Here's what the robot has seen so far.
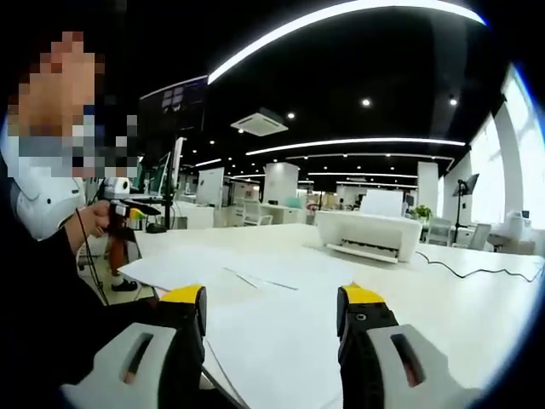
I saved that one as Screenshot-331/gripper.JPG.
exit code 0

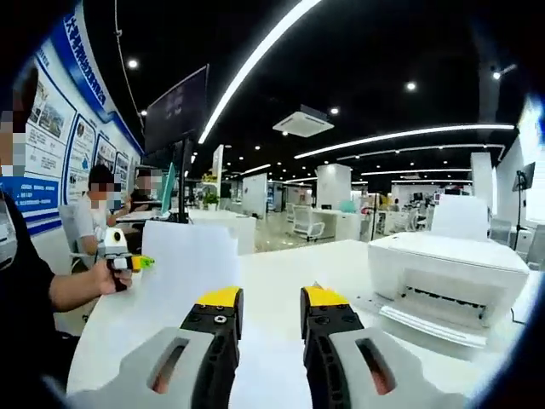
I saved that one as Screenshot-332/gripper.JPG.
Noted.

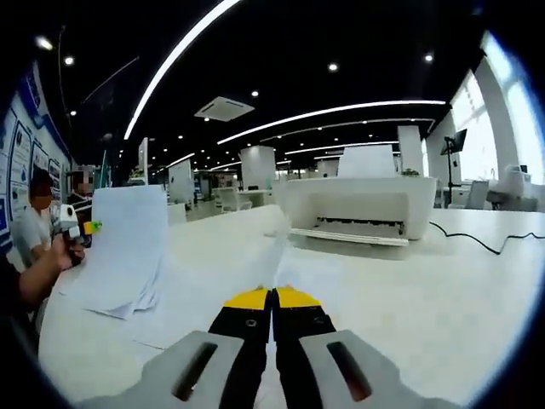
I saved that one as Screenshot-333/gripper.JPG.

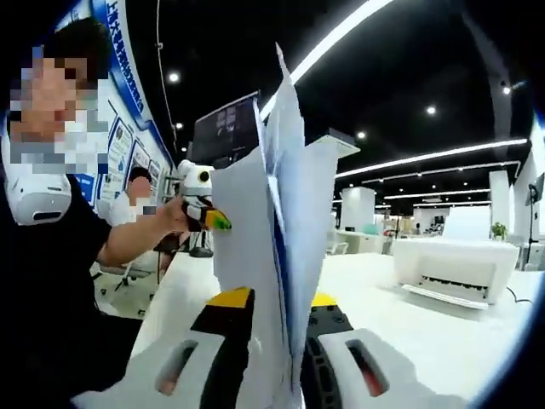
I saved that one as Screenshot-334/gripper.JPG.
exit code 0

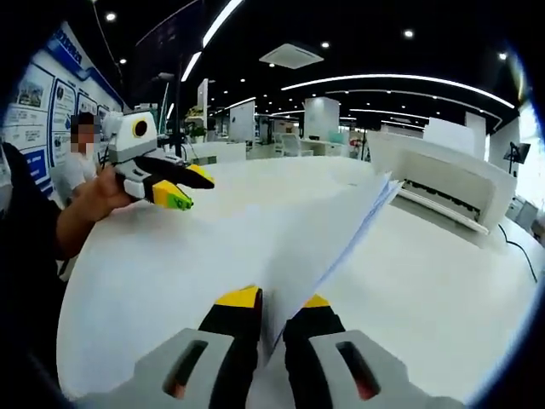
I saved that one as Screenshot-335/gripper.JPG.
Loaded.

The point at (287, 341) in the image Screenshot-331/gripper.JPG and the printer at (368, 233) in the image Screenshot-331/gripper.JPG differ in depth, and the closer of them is the point at (287, 341) in the image Screenshot-331/gripper.JPG.
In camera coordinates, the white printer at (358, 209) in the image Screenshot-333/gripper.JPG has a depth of 41.2 cm.
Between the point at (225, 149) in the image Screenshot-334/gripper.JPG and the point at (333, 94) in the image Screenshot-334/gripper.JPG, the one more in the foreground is the point at (225, 149) in the image Screenshot-334/gripper.JPG.
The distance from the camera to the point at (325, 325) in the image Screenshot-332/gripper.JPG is 6.6 cm.
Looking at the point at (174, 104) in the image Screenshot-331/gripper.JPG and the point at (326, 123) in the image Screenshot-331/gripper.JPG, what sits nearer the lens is the point at (174, 104) in the image Screenshot-331/gripper.JPG.
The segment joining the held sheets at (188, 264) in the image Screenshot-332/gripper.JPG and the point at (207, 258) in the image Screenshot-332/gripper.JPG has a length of 4.0 cm.
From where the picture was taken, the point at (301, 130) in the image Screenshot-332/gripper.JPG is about 347.2 cm away.
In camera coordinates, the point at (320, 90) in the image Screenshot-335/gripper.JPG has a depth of 476.8 cm.
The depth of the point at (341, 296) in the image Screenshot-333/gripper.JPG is 19.6 cm.
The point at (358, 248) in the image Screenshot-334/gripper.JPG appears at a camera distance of 347.3 cm.
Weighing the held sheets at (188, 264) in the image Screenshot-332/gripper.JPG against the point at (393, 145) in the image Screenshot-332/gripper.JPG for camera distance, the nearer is the held sheets at (188, 264) in the image Screenshot-332/gripper.JPG.
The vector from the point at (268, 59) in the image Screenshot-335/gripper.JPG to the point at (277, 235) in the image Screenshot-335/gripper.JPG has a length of 373.8 cm.
